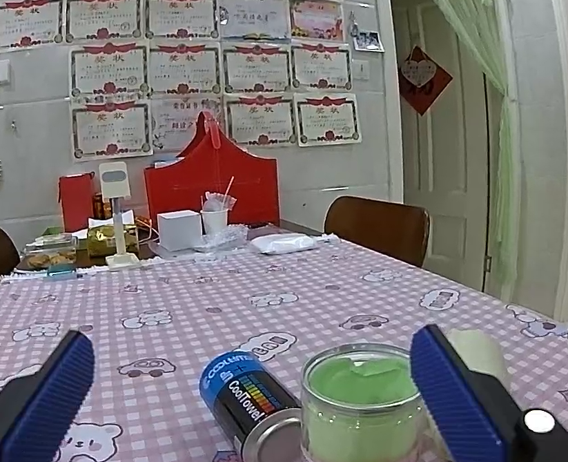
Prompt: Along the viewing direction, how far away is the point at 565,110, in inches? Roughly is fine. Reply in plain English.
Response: The range from the camera to the point at 565,110 is 70 in.

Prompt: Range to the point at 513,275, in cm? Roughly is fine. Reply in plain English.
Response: The camera is separated from the point at 513,275 by 220 cm.

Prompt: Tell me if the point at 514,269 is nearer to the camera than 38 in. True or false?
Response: false

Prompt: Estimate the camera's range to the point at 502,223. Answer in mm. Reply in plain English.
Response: From the viewpoint of this photo, the point at 502,223 is 2148 mm away.

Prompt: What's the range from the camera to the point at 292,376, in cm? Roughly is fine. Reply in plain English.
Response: The estimated depth of the point at 292,376 from the camera is 45 cm.

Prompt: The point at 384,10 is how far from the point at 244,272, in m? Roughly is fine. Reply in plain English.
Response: Between the point at 244,272 and the point at 384,10, the distance is 1.40 m.

